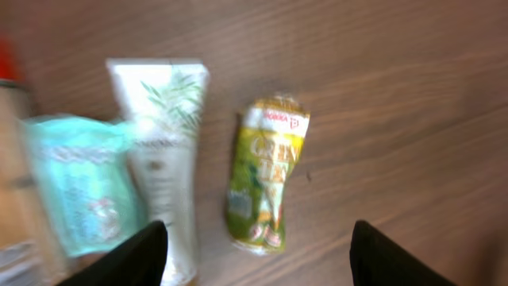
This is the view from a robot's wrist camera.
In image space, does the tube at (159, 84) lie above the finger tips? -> Yes.
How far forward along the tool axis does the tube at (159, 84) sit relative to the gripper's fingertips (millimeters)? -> Estimated 142 mm.
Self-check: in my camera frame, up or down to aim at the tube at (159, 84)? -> Up, in the image.
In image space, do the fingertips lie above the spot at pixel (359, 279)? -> Yes.
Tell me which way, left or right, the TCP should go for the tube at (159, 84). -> Easy: left.
